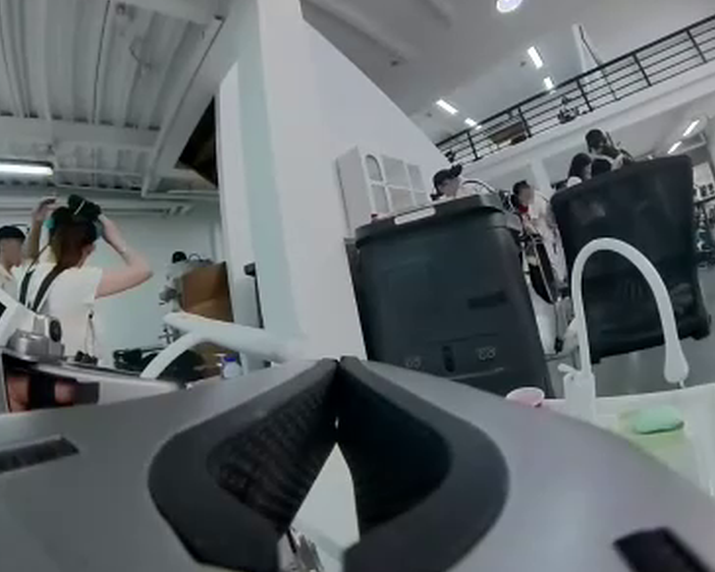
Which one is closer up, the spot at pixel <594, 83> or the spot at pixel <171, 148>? Of the spot at pixel <594, 83> and the spot at pixel <171, 148>, nearest the camera position is the spot at pixel <171, 148>.
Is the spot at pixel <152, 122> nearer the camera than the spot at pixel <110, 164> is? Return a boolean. True
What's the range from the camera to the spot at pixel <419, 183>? Looking through the camera, the spot at pixel <419, 183> is about 2.80 m away.
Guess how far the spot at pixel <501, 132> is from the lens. The spot at pixel <501, 132> is at a depth of 5.14 m.
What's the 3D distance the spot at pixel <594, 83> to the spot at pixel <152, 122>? Measured in 3D, the distance from the spot at pixel <594, 83> to the spot at pixel <152, 122> is 6.84 m.
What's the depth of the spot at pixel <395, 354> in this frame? The camera is separated from the spot at pixel <395, 354> by 1.01 m.
